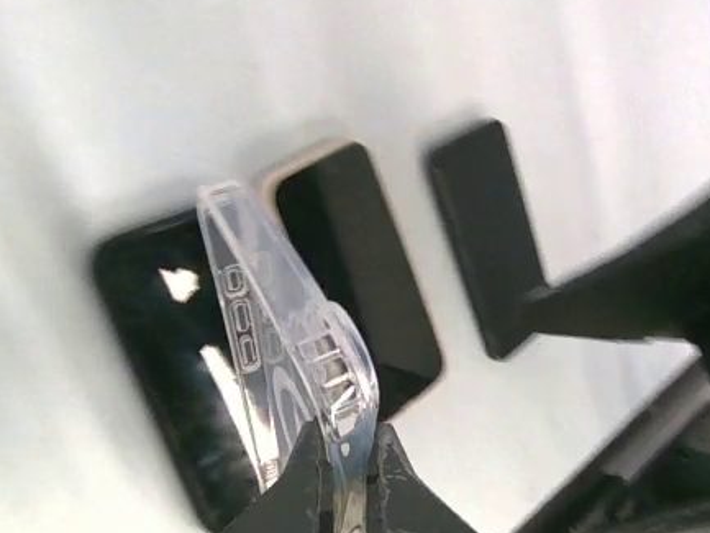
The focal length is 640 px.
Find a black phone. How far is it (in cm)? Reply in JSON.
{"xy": [151, 273], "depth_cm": 27.4}
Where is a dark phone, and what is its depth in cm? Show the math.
Location: (473, 171)
Opposite edges: (461, 135), (521, 341)
Apparent size = sqrt((521 - 461)^2 + (341 - 135)^2) = 215 px
Real size: about 14.2 cm
Distance from the camera = focal length * real size / apparent size = 640 * 14.2 / 215 = 42.3 cm
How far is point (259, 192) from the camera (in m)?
0.31
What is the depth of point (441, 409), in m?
0.40
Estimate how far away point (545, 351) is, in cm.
46.5
